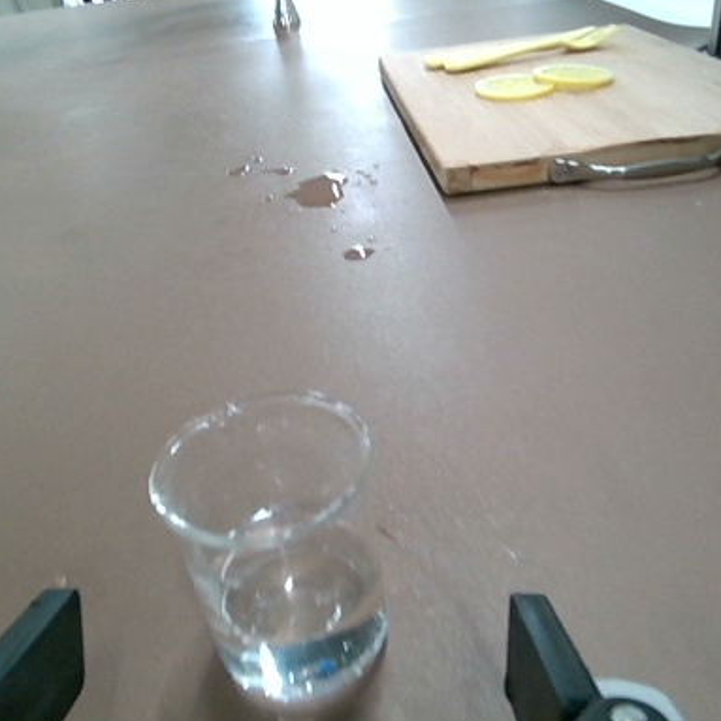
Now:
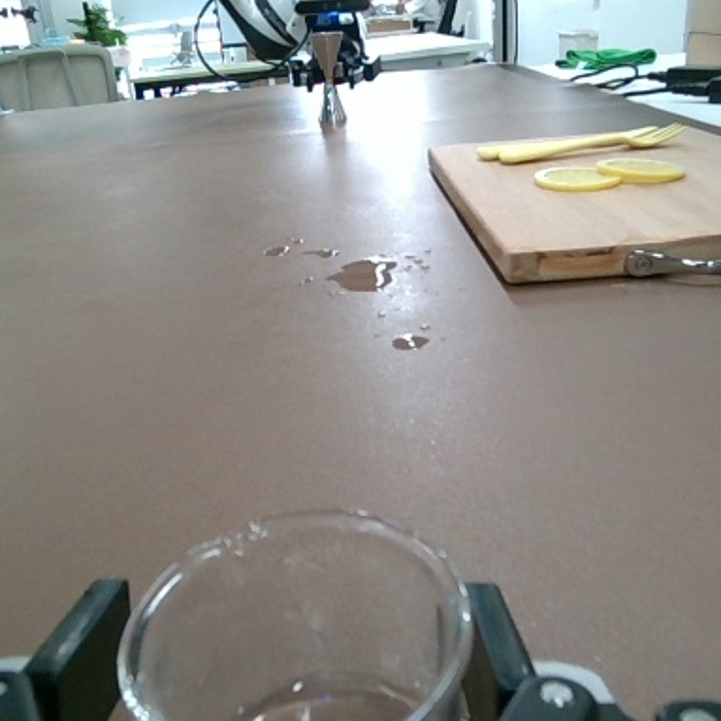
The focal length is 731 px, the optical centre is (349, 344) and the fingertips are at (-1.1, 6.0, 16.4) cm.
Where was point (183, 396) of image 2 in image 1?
[164, 311]
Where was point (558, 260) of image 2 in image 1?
[489, 172]
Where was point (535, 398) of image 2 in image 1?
[461, 297]
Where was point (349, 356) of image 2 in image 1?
[306, 269]
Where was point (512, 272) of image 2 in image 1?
[449, 184]
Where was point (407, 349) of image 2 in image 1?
[356, 259]
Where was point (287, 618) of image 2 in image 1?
[258, 467]
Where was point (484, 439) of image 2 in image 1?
[418, 335]
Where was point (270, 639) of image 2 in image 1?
[249, 483]
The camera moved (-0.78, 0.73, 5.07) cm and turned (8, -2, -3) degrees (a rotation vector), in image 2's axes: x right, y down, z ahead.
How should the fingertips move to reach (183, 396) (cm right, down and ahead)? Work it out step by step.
Same point in image 1: (164, 311)
Lens distortion: small
Without the rotation = (164, 311) rotated by (-8, 2, 3) degrees = (190, 404)
Shift in y = 404 − 396 = 8 px, too small to triangulate
Depth ≈ 29.4 cm
Right of the camera = (x − centre x) × depth ÷ focal length = (183 − 349) × 29.4 ÷ 731 = -6.7 cm
Down from the camera = (y − centre y) × depth ÷ focal length = (396 − 344) × 29.4 ÷ 731 = 2.1 cm
Offset = (right, down, depth) − fingertips = (-6.7, 2.1, 29.4) − (-1.1, 6.0, 16.4) = (-5.6, -3.9, 13.0) cm
Between the fingers? no
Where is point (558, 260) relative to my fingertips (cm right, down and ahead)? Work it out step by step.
Same point in image 1: (489, 172)
Lens distortion: small
Without the rotation = (489, 172) rotated by (-8, 2, 3) degrees = (518, 284)
Shift in x = 518 − 558 = -40 px
Pixels from centre = 518 − 349 = 169 px
Depth = (focal length × move right − pixels from centre × move ahead) ÷ shift = (731 × (-0.78) − 169 × 5.07) ÷ (-40) = (-570.18 − 856.83) ÷ (-40) = -1427.01 ÷ (-40) = 35.7 cm
Right of the camera = (x − centre x) × depth ÷ focal length = (558 − 349) × 35.7 ÷ 731 = 10.2 cm
Down from the camera = (y − centre y) × depth ÷ focal length = (260 − 344) × 35.7 ÷ 731 = -4.1 cm
Offset = (right, down, depth) − fingertips = (10.2, -4.1, 35.7) − (-1.1, 6.0, 16.4) = (11.3, -10.1, 19.3) cm
Between the fingers? no
